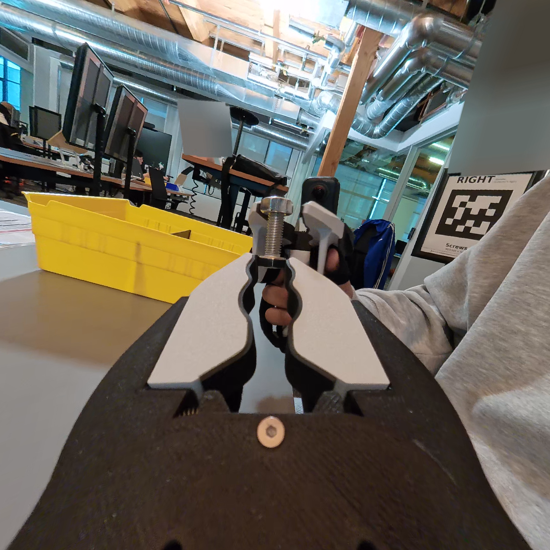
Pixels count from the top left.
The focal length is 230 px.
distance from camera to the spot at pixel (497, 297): 23.6 centimeters
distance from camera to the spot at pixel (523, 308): 21.2 centimeters
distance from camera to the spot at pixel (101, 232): 29.8 centimeters
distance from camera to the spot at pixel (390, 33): 204.1 centimeters
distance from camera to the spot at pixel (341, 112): 253.6 centimeters
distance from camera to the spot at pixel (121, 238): 30.1 centimeters
